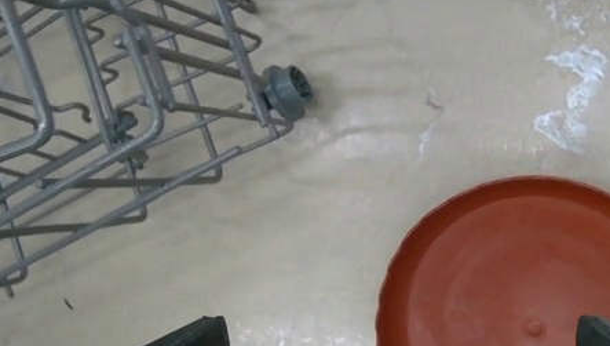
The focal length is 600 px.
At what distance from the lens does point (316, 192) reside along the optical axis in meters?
0.390

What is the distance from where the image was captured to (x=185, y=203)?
43.3 centimetres

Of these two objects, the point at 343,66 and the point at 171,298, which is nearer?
the point at 343,66

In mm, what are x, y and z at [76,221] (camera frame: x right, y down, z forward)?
(-161, 35, 462)

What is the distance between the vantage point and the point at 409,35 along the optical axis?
0.361 meters

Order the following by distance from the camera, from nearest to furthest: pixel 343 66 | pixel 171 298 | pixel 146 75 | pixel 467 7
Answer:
pixel 146 75 → pixel 467 7 → pixel 343 66 → pixel 171 298

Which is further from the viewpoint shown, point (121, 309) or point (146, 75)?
point (121, 309)

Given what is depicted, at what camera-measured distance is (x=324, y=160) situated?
1.271 feet

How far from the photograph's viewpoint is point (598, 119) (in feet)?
1.029

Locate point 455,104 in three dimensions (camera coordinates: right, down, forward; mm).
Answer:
(90, -41, 349)

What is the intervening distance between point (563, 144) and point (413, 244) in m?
0.103

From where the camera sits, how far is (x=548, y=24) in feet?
1.065

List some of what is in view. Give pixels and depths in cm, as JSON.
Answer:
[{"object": "small rack wheel", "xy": [285, 93], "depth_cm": 35.5}]

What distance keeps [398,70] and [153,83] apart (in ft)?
0.549

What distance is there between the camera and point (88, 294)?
18.59 inches

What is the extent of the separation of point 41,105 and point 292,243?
0.721 ft

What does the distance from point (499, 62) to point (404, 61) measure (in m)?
0.058

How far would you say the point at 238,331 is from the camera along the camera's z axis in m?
0.418
